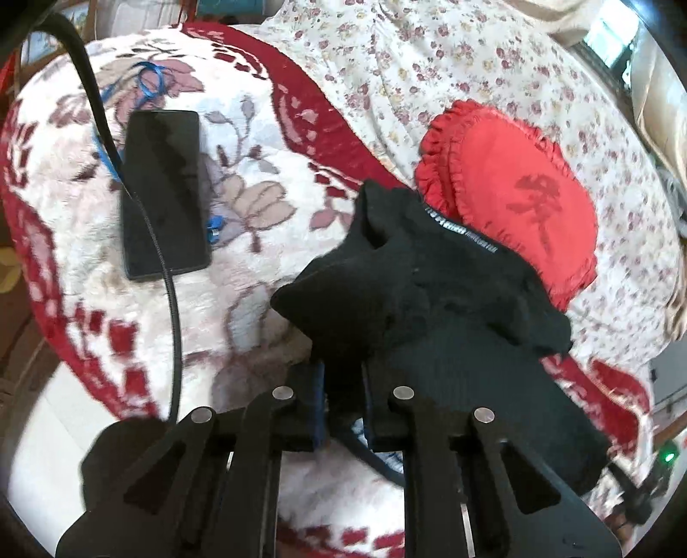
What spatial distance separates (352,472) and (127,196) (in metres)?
0.267

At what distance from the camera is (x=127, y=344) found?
14.0 cm

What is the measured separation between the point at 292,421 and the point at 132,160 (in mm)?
226

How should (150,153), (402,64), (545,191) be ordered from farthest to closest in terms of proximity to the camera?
(402,64) → (545,191) → (150,153)

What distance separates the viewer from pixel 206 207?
21.7 cm

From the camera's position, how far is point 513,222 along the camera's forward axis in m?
0.324

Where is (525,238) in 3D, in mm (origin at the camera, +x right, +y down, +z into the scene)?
(280, -64, 325)

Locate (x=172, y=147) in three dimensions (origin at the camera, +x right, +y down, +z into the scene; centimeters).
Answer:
(-14.8, -11.7, 17.6)

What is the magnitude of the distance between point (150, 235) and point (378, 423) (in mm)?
196

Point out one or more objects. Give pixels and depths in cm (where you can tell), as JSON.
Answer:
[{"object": "black phone", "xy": [163, 193], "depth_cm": 17.1}, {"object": "black cable", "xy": [176, 326]}, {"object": "red ruffled round cushion", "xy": [515, 202], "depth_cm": 32.0}, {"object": "black pants", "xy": [430, 292]}]

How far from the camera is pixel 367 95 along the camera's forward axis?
414 millimetres

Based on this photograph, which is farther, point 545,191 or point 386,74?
point 386,74

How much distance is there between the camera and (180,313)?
0.535ft

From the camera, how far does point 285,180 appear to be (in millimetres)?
282

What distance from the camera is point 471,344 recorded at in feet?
0.734

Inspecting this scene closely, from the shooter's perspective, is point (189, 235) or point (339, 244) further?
point (339, 244)

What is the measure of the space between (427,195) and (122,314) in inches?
16.17

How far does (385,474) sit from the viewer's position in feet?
0.501
